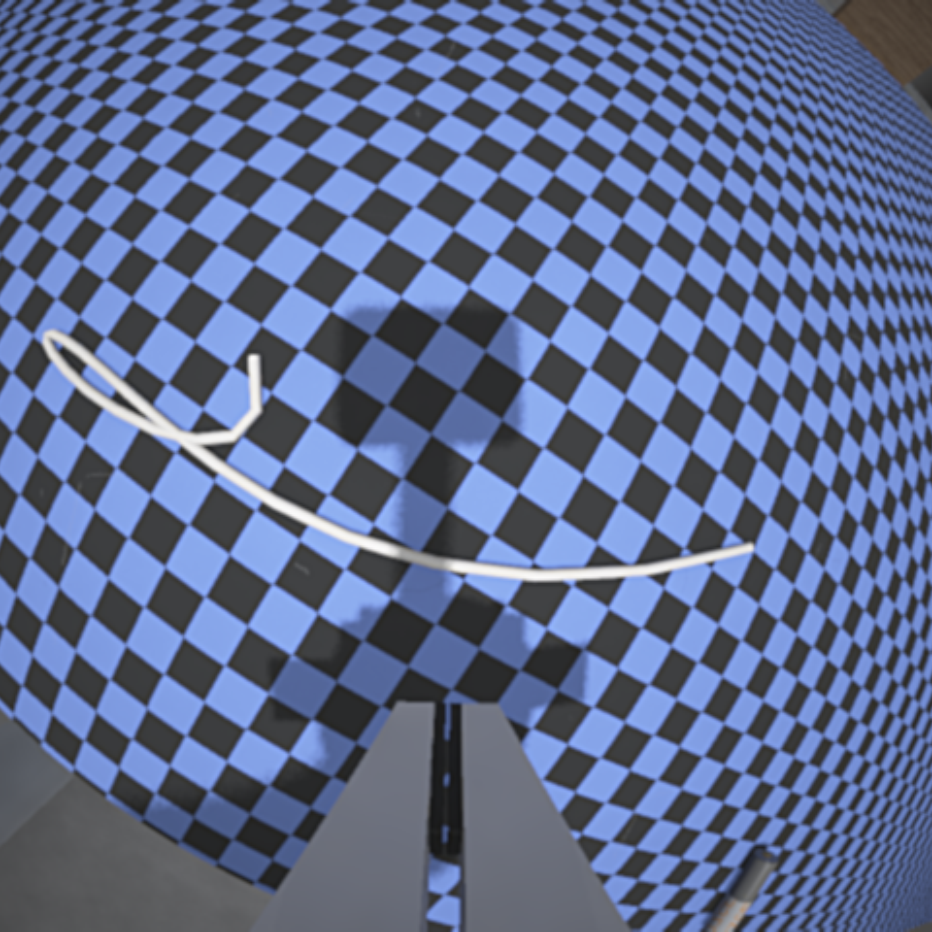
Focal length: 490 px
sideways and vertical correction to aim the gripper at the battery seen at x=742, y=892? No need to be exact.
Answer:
13 cm to the right, 14 cm down
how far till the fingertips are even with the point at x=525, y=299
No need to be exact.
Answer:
8 cm
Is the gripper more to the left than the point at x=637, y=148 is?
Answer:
yes
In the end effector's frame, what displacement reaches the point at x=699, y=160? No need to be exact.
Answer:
10 cm to the right, 14 cm up, 13 cm forward
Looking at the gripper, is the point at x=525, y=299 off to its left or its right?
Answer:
right
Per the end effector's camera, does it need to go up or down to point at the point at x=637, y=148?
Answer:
up
